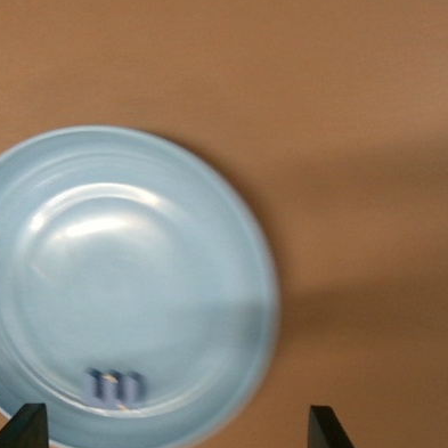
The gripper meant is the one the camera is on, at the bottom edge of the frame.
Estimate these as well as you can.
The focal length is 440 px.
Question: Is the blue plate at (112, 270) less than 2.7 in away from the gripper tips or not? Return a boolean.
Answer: false

